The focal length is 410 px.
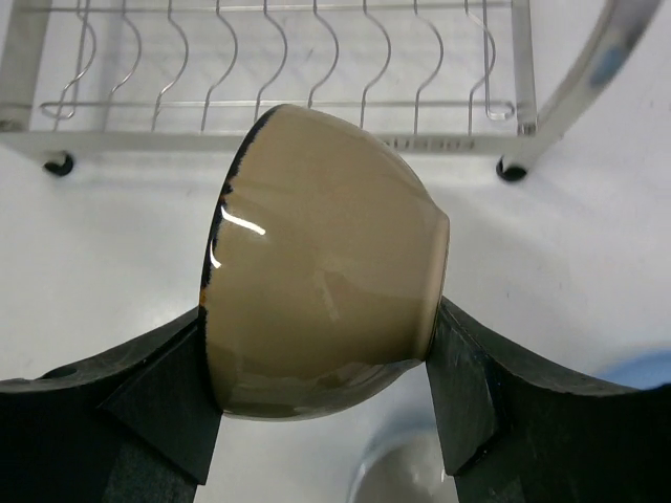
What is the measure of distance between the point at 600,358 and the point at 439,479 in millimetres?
168

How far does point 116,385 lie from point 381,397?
0.834 ft

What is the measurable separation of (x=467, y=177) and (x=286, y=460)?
255mm

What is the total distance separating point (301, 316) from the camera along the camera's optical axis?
98 millimetres

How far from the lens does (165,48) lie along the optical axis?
1.223 feet

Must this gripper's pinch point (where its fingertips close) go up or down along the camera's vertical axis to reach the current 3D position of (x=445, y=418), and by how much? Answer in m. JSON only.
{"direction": "down", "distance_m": 0.028}

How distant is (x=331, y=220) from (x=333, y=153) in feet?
0.07

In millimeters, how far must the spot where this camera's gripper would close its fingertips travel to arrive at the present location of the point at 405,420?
187

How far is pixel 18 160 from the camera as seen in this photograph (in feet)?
1.18

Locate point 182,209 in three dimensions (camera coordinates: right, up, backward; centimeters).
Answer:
(-13.3, 3.4, -33.9)

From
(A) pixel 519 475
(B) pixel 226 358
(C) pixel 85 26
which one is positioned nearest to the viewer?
(A) pixel 519 475

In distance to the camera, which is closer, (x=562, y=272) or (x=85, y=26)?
(x=562, y=272)

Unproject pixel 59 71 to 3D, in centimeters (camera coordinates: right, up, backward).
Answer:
(-26.2, 16.4, -37.4)

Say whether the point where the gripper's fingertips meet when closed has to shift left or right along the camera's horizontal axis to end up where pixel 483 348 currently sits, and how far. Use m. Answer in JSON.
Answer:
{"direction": "right", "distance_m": 0.036}

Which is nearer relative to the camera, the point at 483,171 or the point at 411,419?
the point at 411,419

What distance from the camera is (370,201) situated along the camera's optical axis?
111 mm

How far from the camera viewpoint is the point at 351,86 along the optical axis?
35.4 cm

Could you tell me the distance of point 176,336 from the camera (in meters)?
0.10

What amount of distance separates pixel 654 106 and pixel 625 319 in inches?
7.03

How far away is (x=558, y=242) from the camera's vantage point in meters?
0.32

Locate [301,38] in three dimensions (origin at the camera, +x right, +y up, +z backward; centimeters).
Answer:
(-3.8, 19.0, -36.7)

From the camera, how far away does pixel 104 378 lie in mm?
69

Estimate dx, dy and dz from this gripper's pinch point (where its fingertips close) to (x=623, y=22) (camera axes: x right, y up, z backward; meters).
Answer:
(0.130, 0.120, -0.033)

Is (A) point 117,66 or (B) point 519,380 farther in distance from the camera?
(A) point 117,66

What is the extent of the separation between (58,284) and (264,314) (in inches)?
12.63

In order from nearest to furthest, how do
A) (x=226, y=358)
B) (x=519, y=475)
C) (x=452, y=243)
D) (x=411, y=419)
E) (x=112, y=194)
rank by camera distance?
(x=519, y=475), (x=226, y=358), (x=411, y=419), (x=452, y=243), (x=112, y=194)

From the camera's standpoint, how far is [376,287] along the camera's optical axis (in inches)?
4.19
